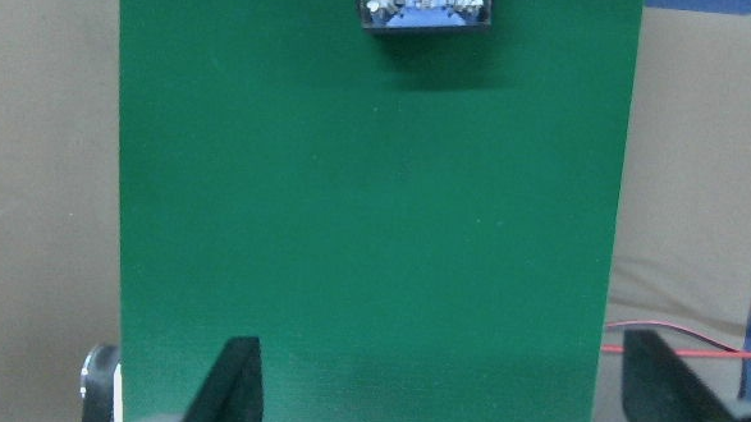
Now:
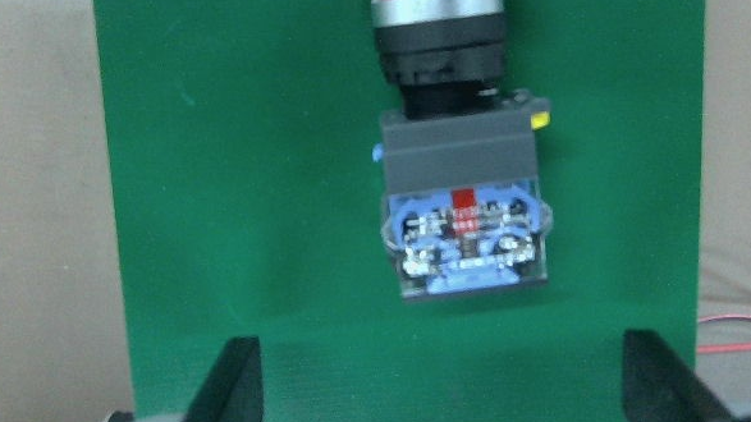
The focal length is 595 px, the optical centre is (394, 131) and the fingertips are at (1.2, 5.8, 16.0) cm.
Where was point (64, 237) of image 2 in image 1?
[72, 187]
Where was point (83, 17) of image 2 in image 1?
out of view
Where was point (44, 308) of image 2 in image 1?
[48, 249]
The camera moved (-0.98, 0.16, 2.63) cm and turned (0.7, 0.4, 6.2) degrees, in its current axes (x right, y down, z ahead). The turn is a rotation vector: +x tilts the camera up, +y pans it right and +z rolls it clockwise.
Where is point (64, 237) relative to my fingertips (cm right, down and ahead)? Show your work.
In image 1: (72, 187)
Lens distortion: small, but there's too little parallax to triangulate reliably
Estimated depth ~ 22.1 cm
Right of the camera = (x - centre x) * depth / focal length = (64 - 394) * 22.1 / 595 = -12.3 cm
Down from the camera = (y - centre y) * depth / focal length = (237 - 131) * 22.1 / 595 = 3.9 cm
Offset = (right, down, depth) - fingertips = (-12.3, 3.9, 22.1) - (1.2, 5.8, 16.0) = (-13.5, -1.9, 6.1) cm
Between the fingers? no
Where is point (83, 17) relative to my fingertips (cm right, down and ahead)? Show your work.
In image 1: out of view, so can't triangulate
Estimated depth ~ 21.1 cm
Right of the camera = (x - centre x) * depth / focal length = (83 - 394) * 21.1 / 595 = -11.0 cm
Down from the camera = (y - centre y) * depth / focal length = (17 - 131) * 21.1 / 595 = -4.0 cm
Offset = (right, down, depth) - fingertips = (-11.0, -4.0, 21.1) - (1.2, 5.8, 16.0) = (-12.2, -9.8, 5.1) cm
Between the fingers? no
